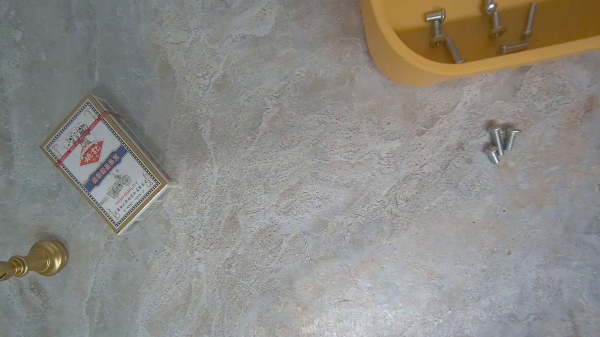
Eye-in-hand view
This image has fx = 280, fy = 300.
What distance separates the card pack at pixel (106, 164) from the camera?
(a) 17.2 inches (b) 34.6 inches (c) 8.6 inches (d) 69.4 inches
c
Could you tell me the width of the card pack at pixel (106, 164)?
(a) 2.3 inches (b) 1.5 inches
a
